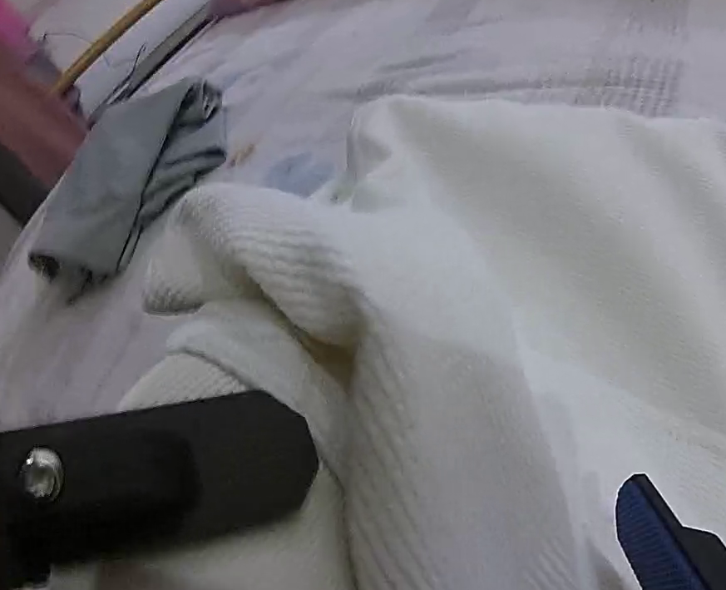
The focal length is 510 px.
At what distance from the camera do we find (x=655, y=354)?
0.504 feet

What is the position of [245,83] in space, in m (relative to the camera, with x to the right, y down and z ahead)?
(-0.159, -0.274, 0.615)

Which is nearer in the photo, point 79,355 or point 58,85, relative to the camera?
point 79,355

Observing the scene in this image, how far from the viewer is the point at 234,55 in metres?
0.730

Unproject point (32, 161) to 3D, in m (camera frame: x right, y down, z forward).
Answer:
(-1.027, -0.425, 1.293)

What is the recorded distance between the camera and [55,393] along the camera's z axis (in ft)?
1.413

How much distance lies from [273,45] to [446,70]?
36.9 centimetres

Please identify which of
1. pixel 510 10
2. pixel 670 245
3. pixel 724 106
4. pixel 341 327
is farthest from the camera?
pixel 510 10

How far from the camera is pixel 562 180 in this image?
7.33 inches

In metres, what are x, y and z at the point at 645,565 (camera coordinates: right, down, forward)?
(0.054, 0.053, 0.079)

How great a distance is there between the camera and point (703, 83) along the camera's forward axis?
0.859 feet

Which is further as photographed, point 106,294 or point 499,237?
point 106,294

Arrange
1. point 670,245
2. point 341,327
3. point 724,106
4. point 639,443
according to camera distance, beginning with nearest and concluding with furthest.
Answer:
point 341,327
point 639,443
point 670,245
point 724,106

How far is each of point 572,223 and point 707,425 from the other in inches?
3.55

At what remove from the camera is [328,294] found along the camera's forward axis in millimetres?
94

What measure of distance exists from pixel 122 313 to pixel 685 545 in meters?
0.462

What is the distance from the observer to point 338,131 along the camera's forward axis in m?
0.419

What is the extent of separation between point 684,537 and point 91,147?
664 millimetres

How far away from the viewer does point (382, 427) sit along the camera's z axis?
8.3cm

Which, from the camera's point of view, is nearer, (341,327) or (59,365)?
(341,327)

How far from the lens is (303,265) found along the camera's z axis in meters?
0.095

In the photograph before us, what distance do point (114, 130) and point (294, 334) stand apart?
1.879 feet

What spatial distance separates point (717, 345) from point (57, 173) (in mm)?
1683
